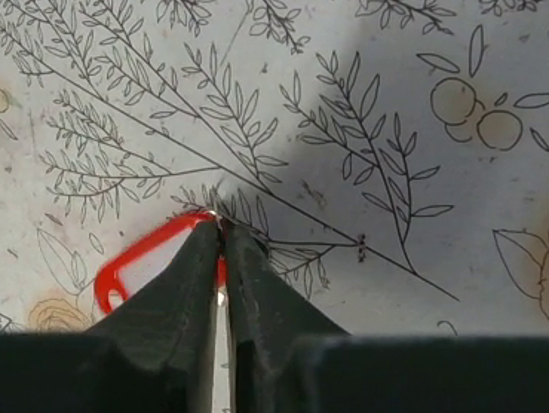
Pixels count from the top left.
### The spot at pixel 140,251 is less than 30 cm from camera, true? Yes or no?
yes

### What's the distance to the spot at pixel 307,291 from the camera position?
approximately 0.149 m

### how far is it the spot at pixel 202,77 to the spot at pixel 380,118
approximately 0.046 m

